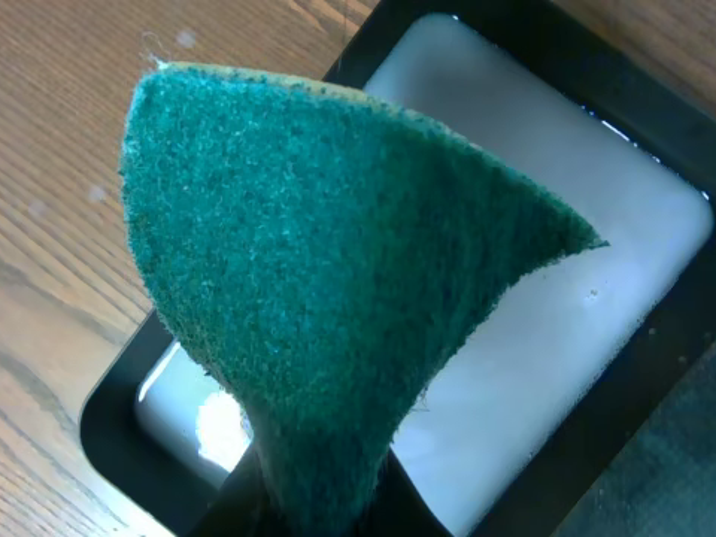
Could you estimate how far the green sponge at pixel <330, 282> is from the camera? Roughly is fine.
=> about 2 in
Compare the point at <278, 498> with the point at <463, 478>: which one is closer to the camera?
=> the point at <278, 498>
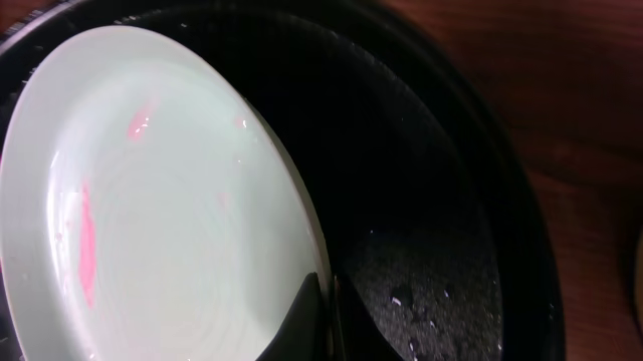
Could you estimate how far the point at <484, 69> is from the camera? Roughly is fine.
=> about 7 in
